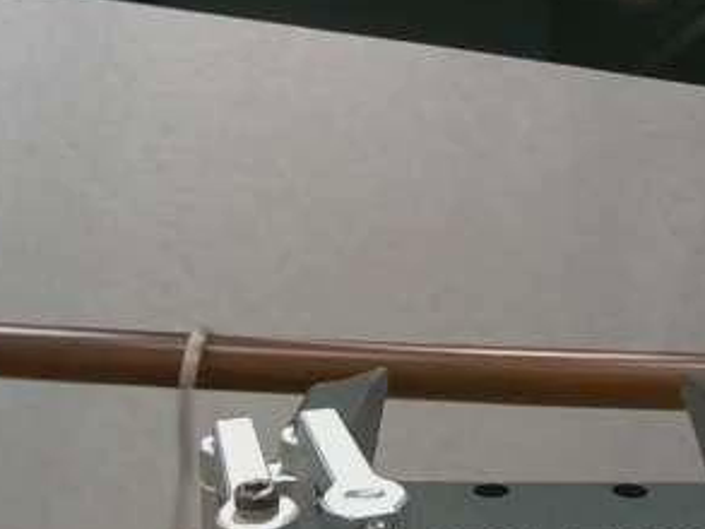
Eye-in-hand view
Prompt: Please compute the straight-line distance between the hook at column 193, row 359 and point column 427, row 258. (in feet)
Response: 5.7 feet

Prompt: Taking 10 feet as the threshold, is point column 378, row 1 beyond it from the camera?
Response: Yes

Prompt: Relative to the camera, is point column 6, row 417 nearer than the hook at column 193, row 359?
Response: No

Prompt: What's the distance from my viewpoint to point column 10, row 527? (in feet)
Response: 6.4 feet

Prompt: Between point column 6, row 417 and point column 378, row 1, what's the distance? (in feet)
Response: 13.9 feet

Prompt: How far does point column 427, row 258 lie from the point of view of this shot? (in feet)
Response: 7.0 feet

Prompt: How far off is point column 636, row 260 from point column 104, row 186? (in feet)
Response: 4.0 feet

Prompt: What's the spatial distance between point column 10, row 527 and point column 383, row 186? (in feet)
Response: 3.3 feet

